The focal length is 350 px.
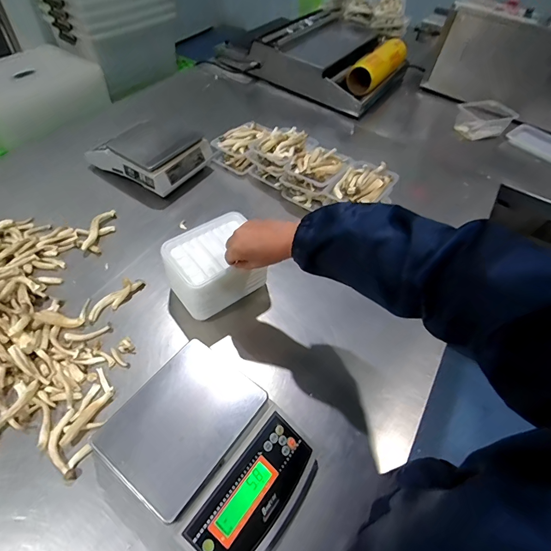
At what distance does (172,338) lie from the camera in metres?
0.596

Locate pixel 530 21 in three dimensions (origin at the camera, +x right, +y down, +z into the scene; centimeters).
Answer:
(86.2, -85.9, 120.2)

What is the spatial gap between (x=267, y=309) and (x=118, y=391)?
0.285 meters

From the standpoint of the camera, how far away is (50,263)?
0.663m

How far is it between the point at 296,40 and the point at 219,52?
31.6 cm

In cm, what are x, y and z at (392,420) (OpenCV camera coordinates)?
(18.2, 22.5, 54.2)

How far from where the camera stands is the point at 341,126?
1179mm

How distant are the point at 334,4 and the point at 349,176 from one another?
1351 mm

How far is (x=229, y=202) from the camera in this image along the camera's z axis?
0.845 m

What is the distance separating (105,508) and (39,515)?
0.081 metres

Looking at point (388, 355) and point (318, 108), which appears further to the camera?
point (318, 108)

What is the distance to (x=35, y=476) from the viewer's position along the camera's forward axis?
456 mm

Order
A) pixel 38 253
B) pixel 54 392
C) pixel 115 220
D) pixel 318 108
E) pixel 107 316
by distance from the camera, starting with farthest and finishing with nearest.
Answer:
pixel 318 108 → pixel 115 220 → pixel 38 253 → pixel 107 316 → pixel 54 392

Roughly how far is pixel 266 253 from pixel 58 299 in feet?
1.349

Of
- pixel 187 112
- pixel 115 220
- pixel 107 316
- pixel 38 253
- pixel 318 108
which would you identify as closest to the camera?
pixel 107 316

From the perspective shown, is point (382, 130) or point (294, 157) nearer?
point (294, 157)

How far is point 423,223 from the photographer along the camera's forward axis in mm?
390

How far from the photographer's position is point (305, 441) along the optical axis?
18.60 inches

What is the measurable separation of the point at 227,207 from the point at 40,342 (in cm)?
46.7

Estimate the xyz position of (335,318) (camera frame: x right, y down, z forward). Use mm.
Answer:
(113, 82, 656)

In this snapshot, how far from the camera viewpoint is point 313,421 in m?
0.528

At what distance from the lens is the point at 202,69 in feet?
4.228

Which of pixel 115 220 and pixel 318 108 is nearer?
pixel 115 220
